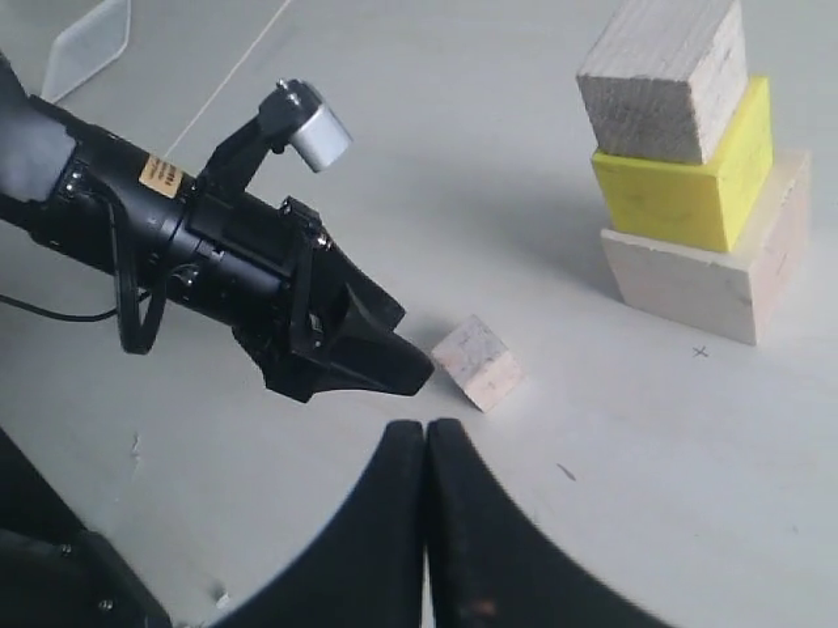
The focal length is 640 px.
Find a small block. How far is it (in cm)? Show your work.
Pixel: (473, 353)
Edge pixels: (453, 333), (506, 394)
Span in pixels = sqrt((506 - 453)^2 + (394 - 333)^2) = 81 px
Physical span ≈ 5.3 cm
Distance = focal length * physical span / span in pixels = 640 * 5.3 / 81 = 41.9 cm
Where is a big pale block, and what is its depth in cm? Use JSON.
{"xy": [716, 293], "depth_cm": 34.7}
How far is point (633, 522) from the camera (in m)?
0.356
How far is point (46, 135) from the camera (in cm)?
28.3
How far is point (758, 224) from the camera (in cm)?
32.6
